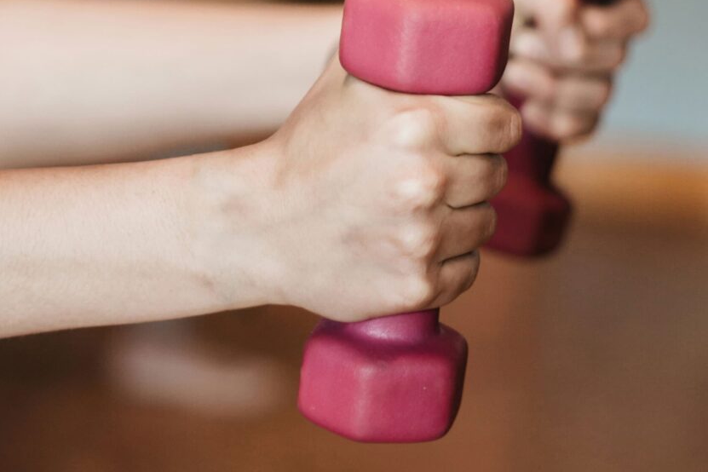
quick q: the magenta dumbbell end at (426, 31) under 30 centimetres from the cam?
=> no
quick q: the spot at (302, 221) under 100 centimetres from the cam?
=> yes
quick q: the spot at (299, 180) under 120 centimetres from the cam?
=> yes
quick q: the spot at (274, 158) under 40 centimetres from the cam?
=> no
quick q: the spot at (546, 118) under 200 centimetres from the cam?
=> yes
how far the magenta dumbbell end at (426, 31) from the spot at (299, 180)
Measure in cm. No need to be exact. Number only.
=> 7
